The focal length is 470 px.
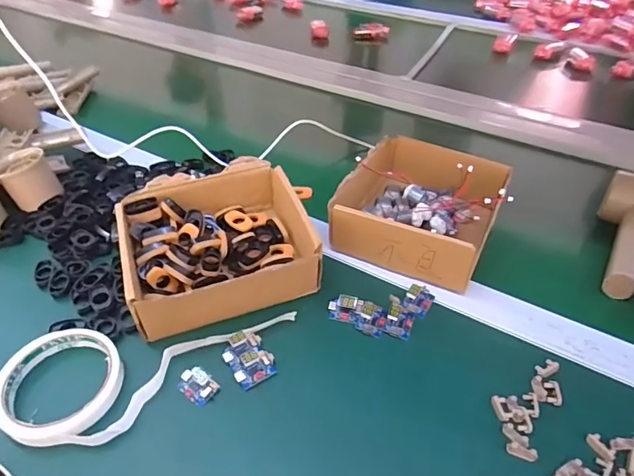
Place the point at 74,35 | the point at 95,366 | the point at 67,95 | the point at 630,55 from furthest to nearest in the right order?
1. the point at 74,35
2. the point at 630,55
3. the point at 67,95
4. the point at 95,366

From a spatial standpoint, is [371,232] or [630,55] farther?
[630,55]

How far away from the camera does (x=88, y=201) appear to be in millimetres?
520

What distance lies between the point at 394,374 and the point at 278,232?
183 millimetres

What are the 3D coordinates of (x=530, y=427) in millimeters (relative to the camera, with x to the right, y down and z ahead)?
(153, 136, 338)

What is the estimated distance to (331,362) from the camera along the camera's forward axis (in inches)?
15.29

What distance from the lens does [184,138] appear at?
23.42 inches

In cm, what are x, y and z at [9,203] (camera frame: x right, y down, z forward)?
(-33.8, -3.8, 50.9)

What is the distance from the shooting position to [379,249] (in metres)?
0.443

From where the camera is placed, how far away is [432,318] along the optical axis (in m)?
0.416

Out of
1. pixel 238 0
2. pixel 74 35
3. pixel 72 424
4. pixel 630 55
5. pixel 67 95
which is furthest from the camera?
pixel 74 35

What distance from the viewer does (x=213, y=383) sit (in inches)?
14.34

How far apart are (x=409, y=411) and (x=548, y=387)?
0.355 feet

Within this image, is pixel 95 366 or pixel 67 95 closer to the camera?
pixel 95 366

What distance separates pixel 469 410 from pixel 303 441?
126 millimetres

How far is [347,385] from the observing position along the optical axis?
0.374 metres

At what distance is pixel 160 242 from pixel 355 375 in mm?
219

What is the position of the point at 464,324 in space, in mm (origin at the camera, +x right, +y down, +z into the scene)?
(128, 76, 411)

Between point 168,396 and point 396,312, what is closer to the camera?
point 168,396

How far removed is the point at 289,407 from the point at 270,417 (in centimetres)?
1.7

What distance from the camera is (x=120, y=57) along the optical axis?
1.848m

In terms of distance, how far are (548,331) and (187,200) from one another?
14.24 inches

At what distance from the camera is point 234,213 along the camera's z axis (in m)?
0.488
